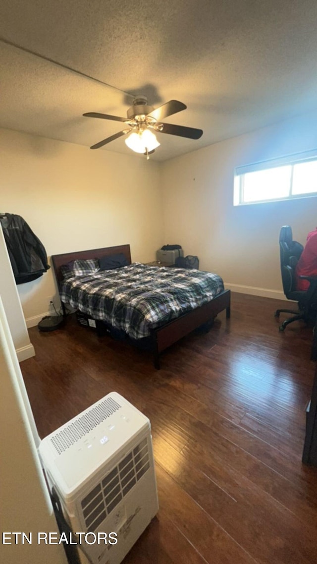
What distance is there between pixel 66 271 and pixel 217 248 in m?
2.74

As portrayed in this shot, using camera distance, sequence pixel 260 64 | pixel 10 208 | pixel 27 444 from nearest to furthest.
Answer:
pixel 27 444, pixel 260 64, pixel 10 208

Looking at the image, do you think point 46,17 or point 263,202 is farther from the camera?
point 263,202

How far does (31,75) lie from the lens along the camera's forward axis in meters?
1.73

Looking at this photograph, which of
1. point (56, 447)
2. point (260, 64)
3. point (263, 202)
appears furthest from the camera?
point (263, 202)

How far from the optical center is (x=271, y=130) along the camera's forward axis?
10.1 feet

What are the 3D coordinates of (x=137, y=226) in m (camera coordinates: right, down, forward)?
(-0.43, -1.13, 4.36)

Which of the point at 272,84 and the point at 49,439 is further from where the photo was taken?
the point at 272,84

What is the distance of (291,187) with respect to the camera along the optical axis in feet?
10.4

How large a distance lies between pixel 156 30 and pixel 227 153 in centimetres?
250

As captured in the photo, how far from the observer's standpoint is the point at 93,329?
9.51 feet

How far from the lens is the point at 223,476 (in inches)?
45.7

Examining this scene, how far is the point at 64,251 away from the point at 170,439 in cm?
296

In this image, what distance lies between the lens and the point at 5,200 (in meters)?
2.75

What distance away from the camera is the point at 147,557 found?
900mm

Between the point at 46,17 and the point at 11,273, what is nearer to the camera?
the point at 46,17

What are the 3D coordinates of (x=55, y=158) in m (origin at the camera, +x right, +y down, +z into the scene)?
(-1.50, -1.80, 3.11)

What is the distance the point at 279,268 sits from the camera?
11.2ft

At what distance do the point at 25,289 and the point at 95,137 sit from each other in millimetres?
2407

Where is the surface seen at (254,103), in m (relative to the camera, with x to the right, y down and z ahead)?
(1.10, -2.04, 2.43)

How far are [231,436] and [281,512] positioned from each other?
39 cm

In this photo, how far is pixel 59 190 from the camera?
3.21 m

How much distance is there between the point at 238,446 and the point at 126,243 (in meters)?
3.59
